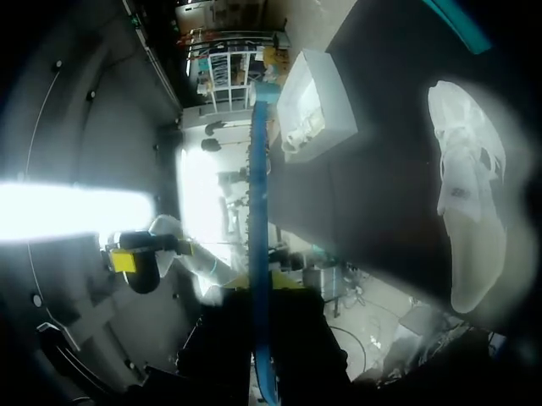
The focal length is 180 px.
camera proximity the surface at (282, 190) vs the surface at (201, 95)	The surface at (282, 190)
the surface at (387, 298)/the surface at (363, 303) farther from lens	The surface at (363, 303)
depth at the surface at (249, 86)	3.48 metres
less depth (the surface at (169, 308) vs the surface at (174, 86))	The surface at (169, 308)
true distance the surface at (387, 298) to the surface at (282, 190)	1.29 metres
